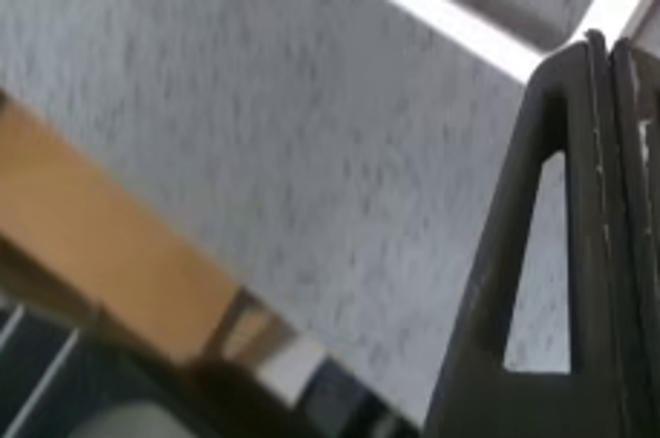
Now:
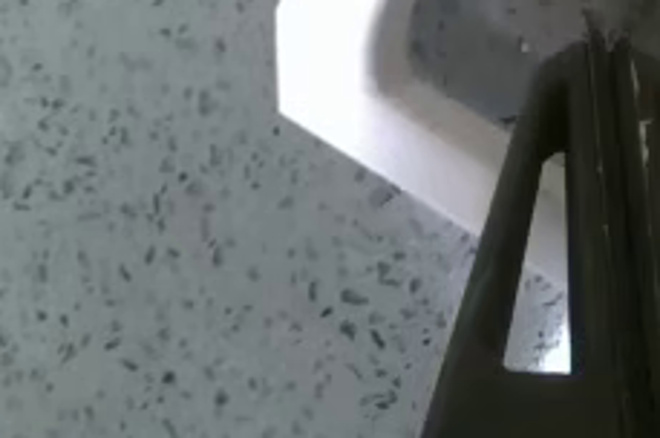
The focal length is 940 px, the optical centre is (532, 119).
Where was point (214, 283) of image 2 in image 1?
[242, 50]
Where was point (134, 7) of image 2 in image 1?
out of view
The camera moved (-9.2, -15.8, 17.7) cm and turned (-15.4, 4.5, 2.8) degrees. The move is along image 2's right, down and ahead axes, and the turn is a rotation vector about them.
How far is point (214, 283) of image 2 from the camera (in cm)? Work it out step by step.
In image 1: (242, 50)
Lens distortion: small
Corrected for the turn = (242, 50) rotated by (15.4, -4.5, -2.8) degrees = (129, -204)
Shift in y = -204 − 283 = -487 px
Pixels from centre = -204 − 119 = -323 px
Depth = (focal length × move down − pixels from centre × move ahead) / shift = (940 × (-15.8) − (-323) × 17.7) / (-487) = (-14852 − (-5717.1)) / (-487) = -9134.9 / (-487) = 18.8 cm
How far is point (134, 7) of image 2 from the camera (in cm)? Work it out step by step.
In image 1: out of view, so can't triangulate
Depth ≈ 18.0 cm
